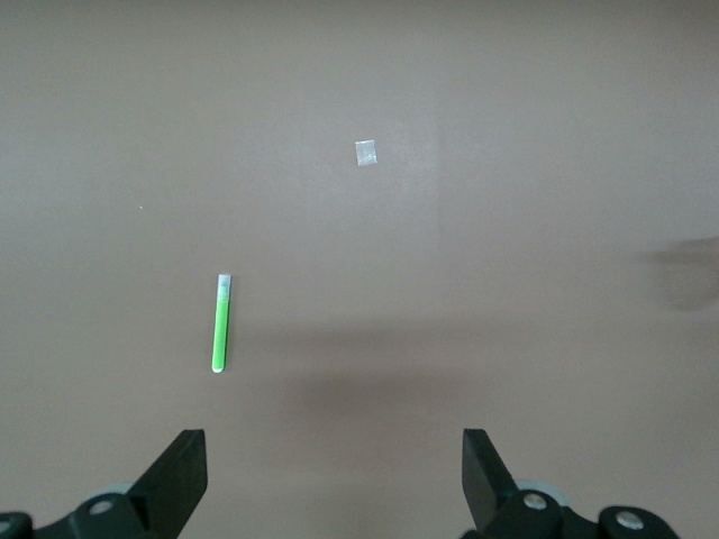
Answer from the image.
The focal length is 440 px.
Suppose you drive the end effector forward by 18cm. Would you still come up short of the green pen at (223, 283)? yes
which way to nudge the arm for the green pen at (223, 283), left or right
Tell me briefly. That's left.
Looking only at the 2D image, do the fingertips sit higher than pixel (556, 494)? Yes.
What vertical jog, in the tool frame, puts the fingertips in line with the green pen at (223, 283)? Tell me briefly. Offset is 1.4cm up.
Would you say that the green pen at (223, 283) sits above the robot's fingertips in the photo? Yes.
